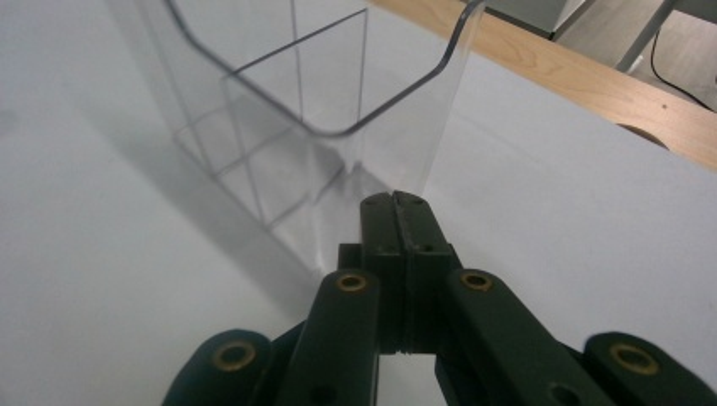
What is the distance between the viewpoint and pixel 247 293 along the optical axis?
0.486ft

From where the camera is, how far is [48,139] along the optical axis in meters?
0.190

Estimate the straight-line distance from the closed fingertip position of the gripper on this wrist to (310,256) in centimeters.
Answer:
5.5

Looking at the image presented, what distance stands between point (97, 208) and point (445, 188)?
165mm

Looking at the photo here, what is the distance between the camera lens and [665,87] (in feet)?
4.117

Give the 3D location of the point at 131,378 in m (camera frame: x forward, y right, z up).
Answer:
(0.128, -0.080, -0.062)

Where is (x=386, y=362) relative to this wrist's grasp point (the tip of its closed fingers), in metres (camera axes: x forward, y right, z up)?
(0.023, 0.002, -0.053)

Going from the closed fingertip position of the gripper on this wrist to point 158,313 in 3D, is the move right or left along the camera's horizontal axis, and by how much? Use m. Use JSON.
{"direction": "left", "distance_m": 0.086}

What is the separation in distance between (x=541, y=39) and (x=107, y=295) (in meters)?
0.352

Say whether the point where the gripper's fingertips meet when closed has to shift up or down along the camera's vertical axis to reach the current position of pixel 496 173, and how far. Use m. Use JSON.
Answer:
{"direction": "up", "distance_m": 0.022}

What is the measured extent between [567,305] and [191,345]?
0.492ft

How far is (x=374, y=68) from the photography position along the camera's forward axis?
0.795 ft

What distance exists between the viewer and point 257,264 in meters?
0.156

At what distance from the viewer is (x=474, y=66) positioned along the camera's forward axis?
247 mm

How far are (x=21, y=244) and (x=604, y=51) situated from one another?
175.3 centimetres

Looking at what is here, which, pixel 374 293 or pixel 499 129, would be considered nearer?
pixel 374 293

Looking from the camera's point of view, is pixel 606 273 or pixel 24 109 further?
pixel 24 109

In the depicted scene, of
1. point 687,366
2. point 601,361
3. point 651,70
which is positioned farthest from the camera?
point 651,70

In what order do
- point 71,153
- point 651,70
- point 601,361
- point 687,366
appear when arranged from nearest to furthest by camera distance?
point 601,361 < point 687,366 < point 71,153 < point 651,70

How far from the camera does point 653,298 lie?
0.156 metres

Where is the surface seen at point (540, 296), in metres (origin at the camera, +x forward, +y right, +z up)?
(0.154, 0.077, -0.040)

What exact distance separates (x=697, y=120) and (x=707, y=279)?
0.156m

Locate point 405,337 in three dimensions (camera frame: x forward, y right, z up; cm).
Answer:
(7.8, 1.0, -2.9)

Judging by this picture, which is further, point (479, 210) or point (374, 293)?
point (479, 210)

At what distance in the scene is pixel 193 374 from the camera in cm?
5.2

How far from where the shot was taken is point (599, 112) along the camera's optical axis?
26.0 cm

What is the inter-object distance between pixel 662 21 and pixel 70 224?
156.9 centimetres
